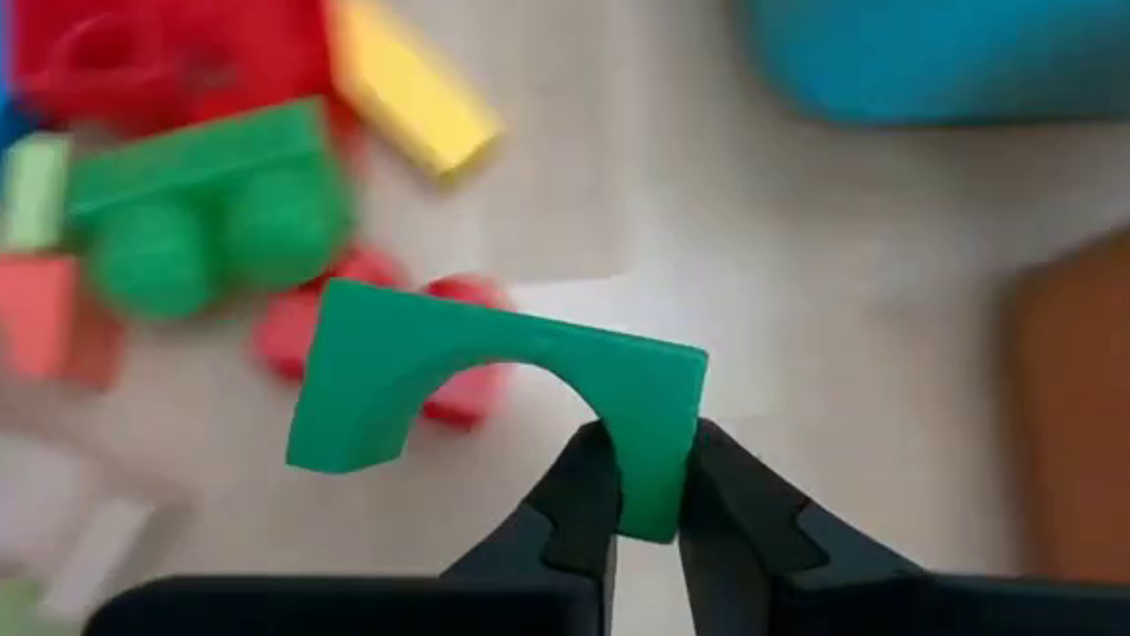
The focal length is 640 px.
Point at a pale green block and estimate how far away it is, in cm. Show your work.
Pixel: (26, 227)
Edge pixels: (23, 253), (36, 133)
Size in pixels = sqrt((36 - 23)^2 + (253 - 133)^2) = 121 px
Actual size: about 3.1 cm
Depth = focal length * actual size / size in pixels = 640 * 3.1 / 121 = 16.4 cm
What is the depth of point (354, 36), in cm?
19.4
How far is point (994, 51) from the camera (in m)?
0.18
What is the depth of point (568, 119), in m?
0.22
